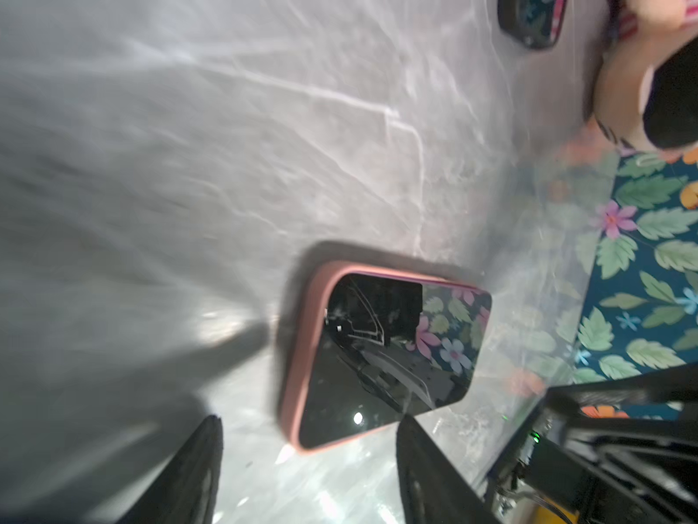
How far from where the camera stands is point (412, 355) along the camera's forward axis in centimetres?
15.1

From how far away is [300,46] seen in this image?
0.299 ft

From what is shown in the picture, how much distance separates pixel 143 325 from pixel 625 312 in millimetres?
766

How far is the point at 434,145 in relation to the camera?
6.05 inches

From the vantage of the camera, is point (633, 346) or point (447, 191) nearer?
point (447, 191)

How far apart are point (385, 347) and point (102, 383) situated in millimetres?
105

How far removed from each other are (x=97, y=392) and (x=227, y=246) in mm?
50

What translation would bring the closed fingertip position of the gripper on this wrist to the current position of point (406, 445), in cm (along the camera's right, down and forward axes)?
(2.9, 0.0, -0.2)

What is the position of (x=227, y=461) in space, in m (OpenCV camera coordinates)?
(-0.045, 0.069, 0.102)

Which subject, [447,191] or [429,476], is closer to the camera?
[429,476]

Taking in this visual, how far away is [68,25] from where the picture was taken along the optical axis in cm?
5.3

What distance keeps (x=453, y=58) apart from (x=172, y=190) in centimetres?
14.5

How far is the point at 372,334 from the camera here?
0.416 feet

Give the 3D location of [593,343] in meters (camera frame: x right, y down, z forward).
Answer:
(0.475, 0.150, 0.635)

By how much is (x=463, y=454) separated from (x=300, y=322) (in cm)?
26.5

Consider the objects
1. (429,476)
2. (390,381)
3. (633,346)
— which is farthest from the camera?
(633,346)

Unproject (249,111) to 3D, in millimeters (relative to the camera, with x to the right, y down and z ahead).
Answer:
(-30, -41, 83)

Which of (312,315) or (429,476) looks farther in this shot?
(312,315)

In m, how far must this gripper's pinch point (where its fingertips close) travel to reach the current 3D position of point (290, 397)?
0.02

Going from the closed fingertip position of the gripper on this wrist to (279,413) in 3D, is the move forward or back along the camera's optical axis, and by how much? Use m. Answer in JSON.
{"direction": "forward", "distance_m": 0.023}

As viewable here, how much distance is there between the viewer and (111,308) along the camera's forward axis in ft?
0.22

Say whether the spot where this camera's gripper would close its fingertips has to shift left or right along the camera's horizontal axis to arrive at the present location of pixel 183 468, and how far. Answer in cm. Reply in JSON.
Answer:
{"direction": "left", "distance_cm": 2.7}

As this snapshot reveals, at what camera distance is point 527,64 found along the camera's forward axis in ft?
0.69

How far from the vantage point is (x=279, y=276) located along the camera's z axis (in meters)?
0.10

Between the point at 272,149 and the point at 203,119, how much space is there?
2.2 cm

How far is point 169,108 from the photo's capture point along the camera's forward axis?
6.9 centimetres

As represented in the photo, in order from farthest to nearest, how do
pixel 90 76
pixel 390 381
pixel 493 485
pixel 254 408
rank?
pixel 493 485 > pixel 390 381 > pixel 254 408 > pixel 90 76
